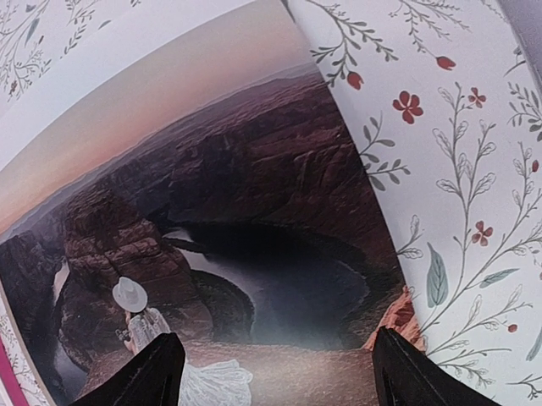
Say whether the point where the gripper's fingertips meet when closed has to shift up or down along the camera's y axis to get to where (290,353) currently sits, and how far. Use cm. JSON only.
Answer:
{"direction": "down", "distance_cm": 2.7}

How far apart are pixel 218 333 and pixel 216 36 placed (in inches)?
6.49

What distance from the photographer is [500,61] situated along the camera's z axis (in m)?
0.124

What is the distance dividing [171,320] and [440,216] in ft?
0.507

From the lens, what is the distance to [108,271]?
0.496 feet

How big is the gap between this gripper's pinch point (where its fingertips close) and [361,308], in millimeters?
58

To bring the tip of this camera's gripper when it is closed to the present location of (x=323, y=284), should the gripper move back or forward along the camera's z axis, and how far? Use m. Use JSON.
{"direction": "forward", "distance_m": 0.041}

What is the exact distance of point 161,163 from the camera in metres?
0.147

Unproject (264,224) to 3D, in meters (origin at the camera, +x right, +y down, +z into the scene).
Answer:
(-0.004, 0.011, 0.139)

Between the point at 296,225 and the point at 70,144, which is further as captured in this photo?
the point at 70,144

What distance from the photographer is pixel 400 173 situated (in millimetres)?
134

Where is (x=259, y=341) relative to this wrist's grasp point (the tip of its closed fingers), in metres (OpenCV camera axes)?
(-0.008, 0.020, 0.045)

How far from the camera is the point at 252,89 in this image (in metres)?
0.141

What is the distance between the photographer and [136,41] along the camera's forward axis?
15.3cm

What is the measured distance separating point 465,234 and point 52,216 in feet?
0.834

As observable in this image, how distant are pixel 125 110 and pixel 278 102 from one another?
0.091m

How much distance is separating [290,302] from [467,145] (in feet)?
0.409

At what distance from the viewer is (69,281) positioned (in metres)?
0.156

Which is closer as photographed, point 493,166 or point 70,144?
point 493,166

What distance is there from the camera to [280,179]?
0.138 m

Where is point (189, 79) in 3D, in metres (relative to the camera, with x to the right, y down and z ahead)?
(-0.046, -0.068, 0.146)

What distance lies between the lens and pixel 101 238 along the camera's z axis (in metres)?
0.152

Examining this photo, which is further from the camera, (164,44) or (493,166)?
(164,44)

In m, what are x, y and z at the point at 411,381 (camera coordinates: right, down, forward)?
(0.038, 0.049, 0.062)

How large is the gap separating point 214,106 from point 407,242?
12.1 centimetres
